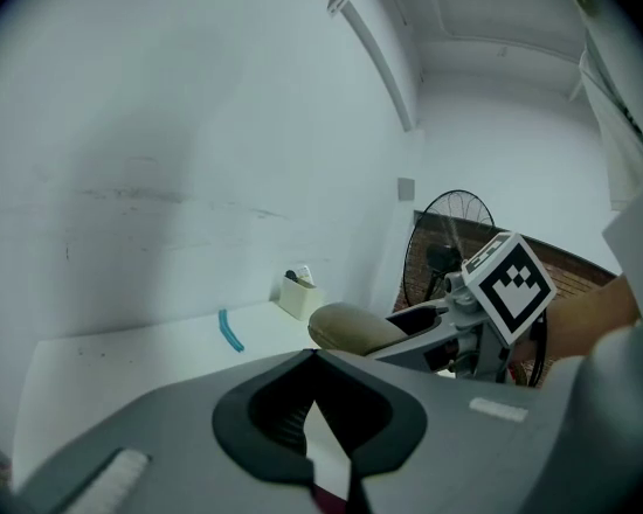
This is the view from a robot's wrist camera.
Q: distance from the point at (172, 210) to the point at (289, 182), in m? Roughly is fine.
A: 0.33 m
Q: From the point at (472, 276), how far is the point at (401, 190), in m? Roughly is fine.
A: 1.59 m
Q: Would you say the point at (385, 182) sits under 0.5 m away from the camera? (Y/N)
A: N
